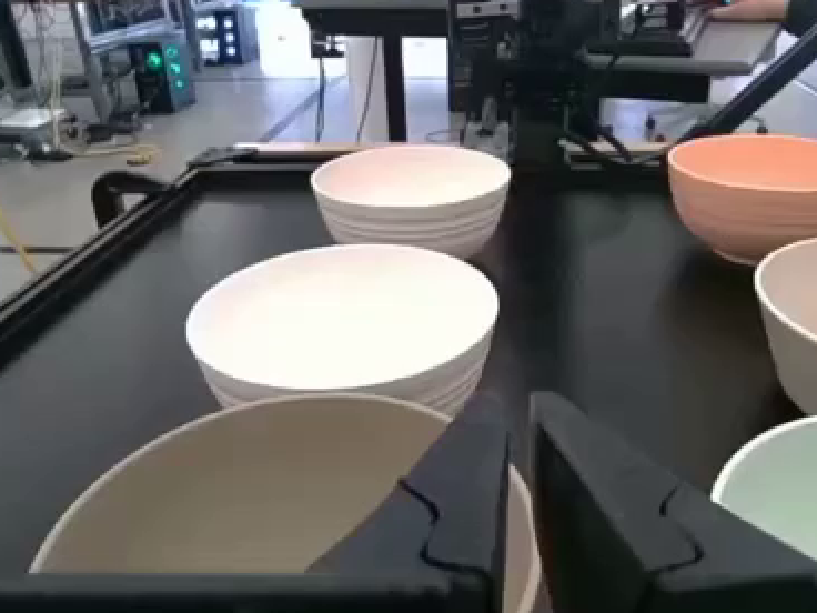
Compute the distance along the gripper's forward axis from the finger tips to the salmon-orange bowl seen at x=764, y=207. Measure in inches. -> Something like 15.5 in.
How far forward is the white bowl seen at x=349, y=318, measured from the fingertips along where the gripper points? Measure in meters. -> 0.290 m forward.
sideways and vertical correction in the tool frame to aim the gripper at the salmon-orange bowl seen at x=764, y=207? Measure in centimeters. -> Aligning the claw with the salmon-orange bowl seen at x=764, y=207 in the gripper frame takes 20.6 cm right and 5.1 cm down.
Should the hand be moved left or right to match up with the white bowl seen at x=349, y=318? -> The white bowl seen at x=349, y=318? left.
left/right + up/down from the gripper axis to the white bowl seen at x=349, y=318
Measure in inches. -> In the end effector's frame, pointing the fingers straight at the white bowl seen at x=349, y=318 calls for a shift of 2.8 in left and 3.7 in down.
